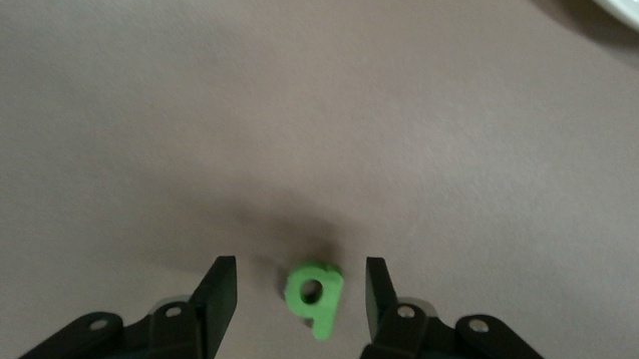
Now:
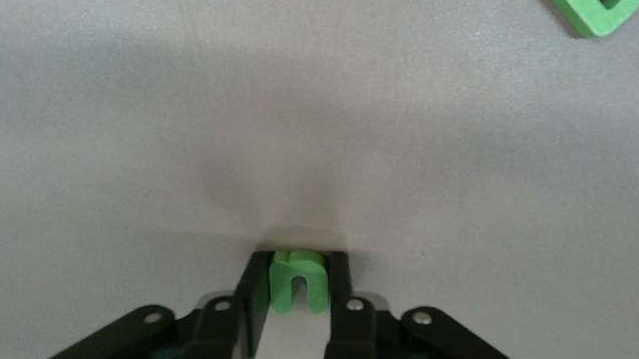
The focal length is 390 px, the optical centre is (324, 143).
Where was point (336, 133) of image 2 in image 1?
out of view
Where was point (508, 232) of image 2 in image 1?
out of view
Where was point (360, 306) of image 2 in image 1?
on the gripper
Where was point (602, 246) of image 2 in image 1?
out of view
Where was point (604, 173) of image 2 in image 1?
out of view
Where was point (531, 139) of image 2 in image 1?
out of view
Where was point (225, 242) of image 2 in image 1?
out of view
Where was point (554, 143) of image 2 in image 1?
out of view
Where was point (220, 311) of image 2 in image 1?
on the gripper
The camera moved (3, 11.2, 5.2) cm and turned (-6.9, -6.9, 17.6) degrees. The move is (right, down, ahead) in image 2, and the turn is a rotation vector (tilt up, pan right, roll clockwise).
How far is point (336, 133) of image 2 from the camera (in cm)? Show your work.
Match in image 1: out of view, so can't triangulate
Depth ~ 14.4 cm
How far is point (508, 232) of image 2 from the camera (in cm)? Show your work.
Match in image 1: out of view, so can't triangulate
Depth ~ 15.2 cm
